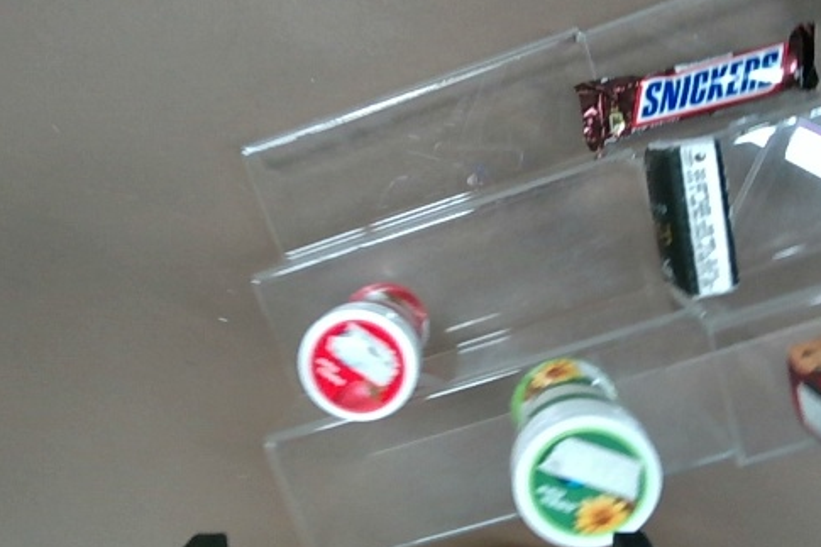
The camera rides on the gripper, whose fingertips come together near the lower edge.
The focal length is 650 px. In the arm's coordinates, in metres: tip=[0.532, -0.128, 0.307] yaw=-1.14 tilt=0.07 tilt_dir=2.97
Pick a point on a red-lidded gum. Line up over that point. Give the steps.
Red-lidded gum: pixel (363, 361)
Where the gripper would land: (470, 306)
Gap right in the image ≈ -0.044 m
Gap up in the image ≈ 0.005 m (measured in the arm's xy plane; from this camera angle, the point appears below the landing spot)
Image right, in the arm's axes = (cos(yaw), sin(yaw)) = (cos(-1.14), sin(-1.14)) = (0.418, -0.909)
Image up, in the arm's axes = (-sin(yaw), cos(yaw)) = (0.909, 0.418)
Move = gap right × image right + gap up × image up = -0.044 × (0.418, -0.909) + 0.005 × (0.909, 0.418) = (-0.014, 0.042) m
Goal = tip + move = (0.532, -0.128) + (-0.014, 0.042) = (0.518, -0.086) m
Distance to move = √((-0.014)² + 0.042²) = 0.044 m
Lined up before moving (within 0.02 m)? 0.044 ≥ 0.02, so no
